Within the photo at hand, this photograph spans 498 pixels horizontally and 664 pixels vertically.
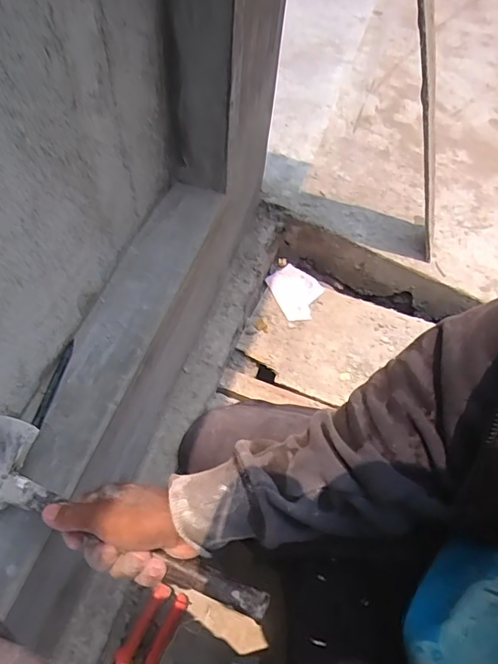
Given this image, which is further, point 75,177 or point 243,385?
point 243,385

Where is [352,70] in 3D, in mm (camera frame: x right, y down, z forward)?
(272, -688, 1233)

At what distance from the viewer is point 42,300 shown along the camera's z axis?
454mm

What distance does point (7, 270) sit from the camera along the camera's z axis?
0.392 meters

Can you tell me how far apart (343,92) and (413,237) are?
470mm

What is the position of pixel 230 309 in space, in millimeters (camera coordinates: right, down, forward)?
(-32, -39, 797)

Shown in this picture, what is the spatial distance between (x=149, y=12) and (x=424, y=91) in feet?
1.210

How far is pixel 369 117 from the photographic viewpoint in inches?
44.35

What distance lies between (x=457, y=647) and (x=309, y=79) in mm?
1259

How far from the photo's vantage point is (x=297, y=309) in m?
0.897

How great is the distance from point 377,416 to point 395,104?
1057 millimetres

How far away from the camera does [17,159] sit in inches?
14.12

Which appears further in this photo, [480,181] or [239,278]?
[480,181]

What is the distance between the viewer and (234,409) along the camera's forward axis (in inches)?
24.31

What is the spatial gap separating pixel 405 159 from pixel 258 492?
92.5 cm

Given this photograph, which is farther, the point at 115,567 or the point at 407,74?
the point at 407,74

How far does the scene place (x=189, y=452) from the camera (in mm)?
619

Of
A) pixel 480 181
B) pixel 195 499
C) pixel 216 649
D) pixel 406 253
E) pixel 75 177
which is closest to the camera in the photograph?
pixel 195 499

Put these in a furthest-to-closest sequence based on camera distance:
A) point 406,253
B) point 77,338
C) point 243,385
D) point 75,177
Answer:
1. point 406,253
2. point 243,385
3. point 77,338
4. point 75,177

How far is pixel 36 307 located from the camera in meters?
0.449

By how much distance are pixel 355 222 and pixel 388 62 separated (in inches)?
26.58

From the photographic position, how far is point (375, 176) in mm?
992

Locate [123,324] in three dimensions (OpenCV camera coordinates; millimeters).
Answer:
(-145, -8, 541)
